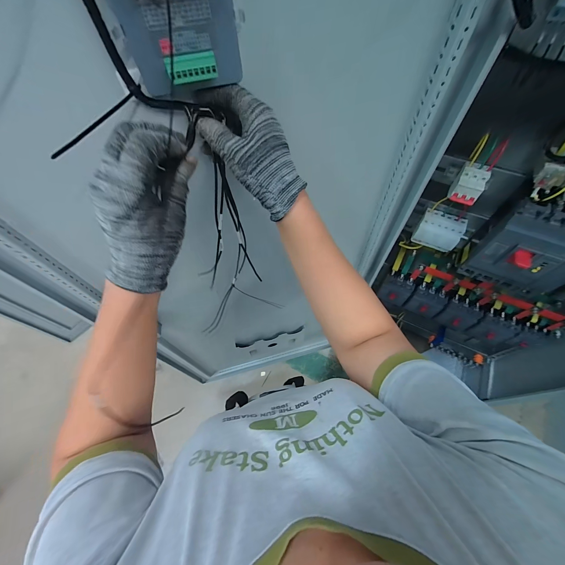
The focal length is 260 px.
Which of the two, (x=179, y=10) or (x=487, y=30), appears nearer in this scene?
(x=179, y=10)

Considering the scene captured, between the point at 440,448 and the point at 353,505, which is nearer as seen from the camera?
the point at 353,505

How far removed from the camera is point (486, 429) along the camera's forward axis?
195 mm

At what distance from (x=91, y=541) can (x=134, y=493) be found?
3.9 cm

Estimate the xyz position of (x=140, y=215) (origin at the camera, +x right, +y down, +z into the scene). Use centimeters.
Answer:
(-11.5, -5.4, 20.7)

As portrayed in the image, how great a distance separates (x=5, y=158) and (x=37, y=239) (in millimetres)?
128

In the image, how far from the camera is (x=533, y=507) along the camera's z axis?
0.509 feet

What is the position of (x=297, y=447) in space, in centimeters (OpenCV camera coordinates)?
(1.3, 14.4, 22.6)

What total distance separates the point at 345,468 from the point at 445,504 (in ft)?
0.22

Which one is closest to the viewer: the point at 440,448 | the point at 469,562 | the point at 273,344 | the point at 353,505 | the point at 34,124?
the point at 469,562

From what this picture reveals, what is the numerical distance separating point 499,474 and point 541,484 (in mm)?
21

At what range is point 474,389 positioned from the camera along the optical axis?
1.21 meters

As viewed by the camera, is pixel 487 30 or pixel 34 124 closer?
pixel 34 124

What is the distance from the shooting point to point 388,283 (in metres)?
0.97

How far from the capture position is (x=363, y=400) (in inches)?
10.17

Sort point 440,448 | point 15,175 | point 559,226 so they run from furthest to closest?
point 559,226 > point 15,175 > point 440,448

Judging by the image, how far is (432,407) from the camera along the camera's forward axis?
0.739 feet

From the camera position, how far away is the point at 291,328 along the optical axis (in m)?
0.94

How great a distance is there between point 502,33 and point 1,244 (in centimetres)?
65.6

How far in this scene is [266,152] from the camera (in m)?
0.25

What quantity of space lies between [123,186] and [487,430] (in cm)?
32.8

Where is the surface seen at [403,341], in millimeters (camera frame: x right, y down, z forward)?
(162, 78, 342)

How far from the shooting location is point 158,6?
0.20 meters
